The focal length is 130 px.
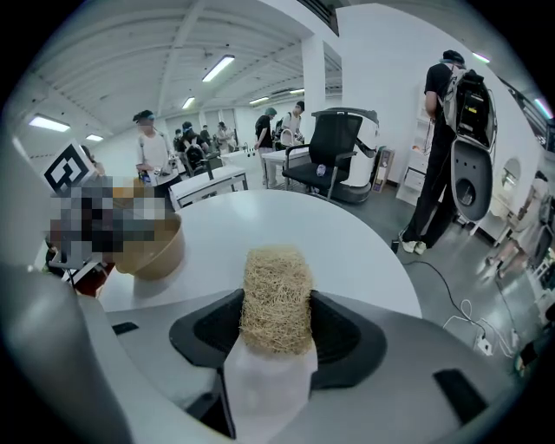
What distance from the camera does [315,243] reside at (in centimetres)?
18.6

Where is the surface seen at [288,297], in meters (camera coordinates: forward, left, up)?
(0.083, -0.007, -0.049)

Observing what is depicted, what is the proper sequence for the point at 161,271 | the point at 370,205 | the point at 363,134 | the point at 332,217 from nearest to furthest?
the point at 161,271 < the point at 332,217 < the point at 363,134 < the point at 370,205

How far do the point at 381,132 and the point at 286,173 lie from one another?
2.09 metres

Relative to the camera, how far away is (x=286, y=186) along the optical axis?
5.888 ft

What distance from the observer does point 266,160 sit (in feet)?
5.82

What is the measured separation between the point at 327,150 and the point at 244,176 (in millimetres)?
856

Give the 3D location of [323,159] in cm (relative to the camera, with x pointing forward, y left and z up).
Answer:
(120.6, -46.7, 66.1)

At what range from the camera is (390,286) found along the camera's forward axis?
119 mm

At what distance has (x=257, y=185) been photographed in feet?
8.71

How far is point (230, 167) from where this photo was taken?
1.28m

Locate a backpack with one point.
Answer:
(455, 130)

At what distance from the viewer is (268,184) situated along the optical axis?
7.261ft

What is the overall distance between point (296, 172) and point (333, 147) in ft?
1.44

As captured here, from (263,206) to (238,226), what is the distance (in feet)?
0.23

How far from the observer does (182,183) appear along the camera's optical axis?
3.572 ft

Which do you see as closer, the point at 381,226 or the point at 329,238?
the point at 329,238

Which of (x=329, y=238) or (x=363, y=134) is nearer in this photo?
(x=329, y=238)
